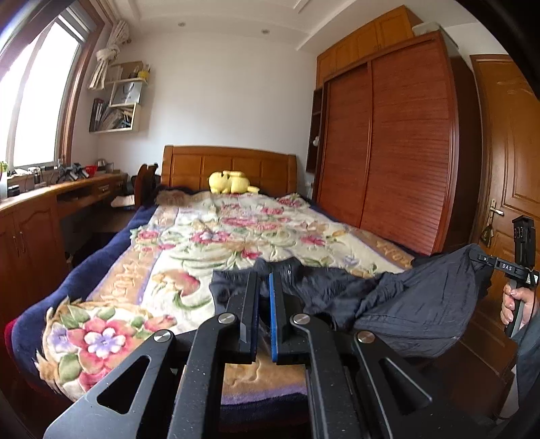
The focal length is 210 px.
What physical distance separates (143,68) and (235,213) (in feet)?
6.415

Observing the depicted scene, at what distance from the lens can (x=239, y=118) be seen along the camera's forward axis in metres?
2.008

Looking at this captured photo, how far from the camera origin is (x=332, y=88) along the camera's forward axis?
169.3cm

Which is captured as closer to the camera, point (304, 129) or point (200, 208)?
point (200, 208)

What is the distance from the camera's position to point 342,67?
5.018 ft

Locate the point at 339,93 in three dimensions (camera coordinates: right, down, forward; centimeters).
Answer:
(70.5, -126.4, 159.5)

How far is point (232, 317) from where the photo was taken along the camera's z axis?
80 millimetres

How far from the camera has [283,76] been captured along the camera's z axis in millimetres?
1995

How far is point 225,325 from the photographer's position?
7.5 centimetres

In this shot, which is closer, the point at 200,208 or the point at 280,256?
the point at 280,256

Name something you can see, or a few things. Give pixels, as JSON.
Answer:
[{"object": "dark navy crinkled fabric garment", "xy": [415, 304]}, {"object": "brown panelled door", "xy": [506, 162]}]

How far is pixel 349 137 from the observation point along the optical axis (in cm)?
152.4

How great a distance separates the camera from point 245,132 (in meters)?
2.070

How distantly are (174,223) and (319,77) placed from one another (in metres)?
2.356

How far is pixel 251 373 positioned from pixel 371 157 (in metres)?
1.471

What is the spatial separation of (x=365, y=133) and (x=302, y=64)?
5.015 ft

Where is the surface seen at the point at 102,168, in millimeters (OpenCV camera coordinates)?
(-1687, -605, 1611)

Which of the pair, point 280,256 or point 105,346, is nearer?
point 105,346
